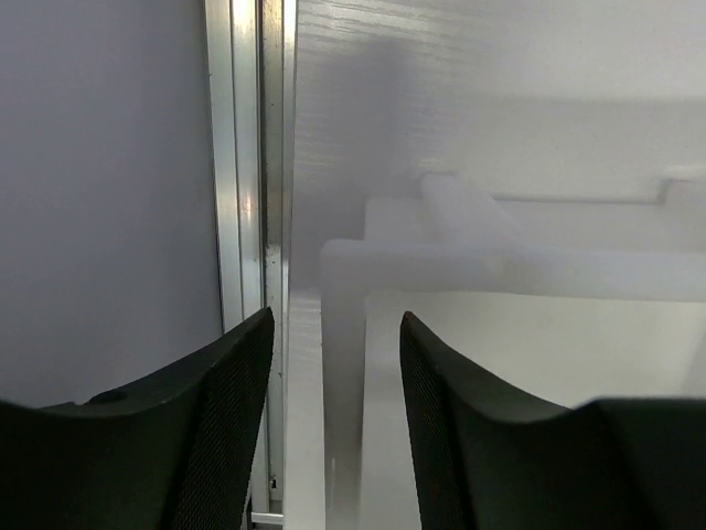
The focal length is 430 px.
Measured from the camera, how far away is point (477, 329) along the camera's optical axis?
0.604 ft

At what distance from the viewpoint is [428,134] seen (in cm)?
15.1

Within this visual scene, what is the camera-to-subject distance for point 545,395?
19.8cm

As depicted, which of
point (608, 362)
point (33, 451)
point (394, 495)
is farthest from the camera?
point (394, 495)

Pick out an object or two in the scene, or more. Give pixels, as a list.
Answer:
- metal rail (248, 221)

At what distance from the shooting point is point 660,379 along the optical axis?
0.190 m

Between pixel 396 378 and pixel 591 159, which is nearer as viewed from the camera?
pixel 591 159

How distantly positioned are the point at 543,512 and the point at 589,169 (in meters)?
0.143

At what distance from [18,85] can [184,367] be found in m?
0.068

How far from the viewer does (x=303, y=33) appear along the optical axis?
5.52 inches

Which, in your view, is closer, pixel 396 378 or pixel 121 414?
pixel 121 414

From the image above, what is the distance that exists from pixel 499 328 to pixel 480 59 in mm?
106

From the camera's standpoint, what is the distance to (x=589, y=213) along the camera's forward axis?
0.161m

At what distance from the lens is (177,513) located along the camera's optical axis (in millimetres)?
74

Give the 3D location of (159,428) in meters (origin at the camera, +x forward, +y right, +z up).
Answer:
(0.064, -0.029, -0.024)

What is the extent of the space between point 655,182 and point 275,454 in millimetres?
220

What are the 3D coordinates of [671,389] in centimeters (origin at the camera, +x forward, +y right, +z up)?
(19.1, 14.3, -5.4)

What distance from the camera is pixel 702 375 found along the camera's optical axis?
187 mm
